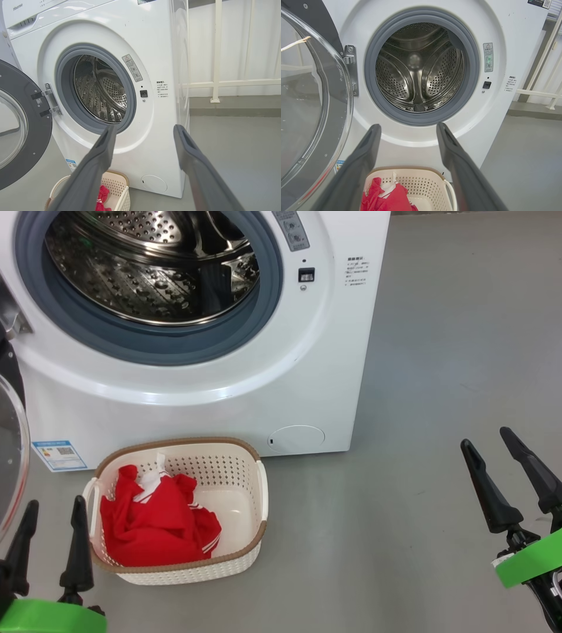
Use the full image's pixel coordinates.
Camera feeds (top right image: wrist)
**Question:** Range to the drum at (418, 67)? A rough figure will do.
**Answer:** 28 inches or so.

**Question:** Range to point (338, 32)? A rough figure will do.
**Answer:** 12 inches or so.

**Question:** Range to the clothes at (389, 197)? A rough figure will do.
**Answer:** 17 inches or so.

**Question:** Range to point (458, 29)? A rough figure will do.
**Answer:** 14 inches or so.

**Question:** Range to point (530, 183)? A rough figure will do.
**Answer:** 27 inches or so.

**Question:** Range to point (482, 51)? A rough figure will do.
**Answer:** 15 inches or so.

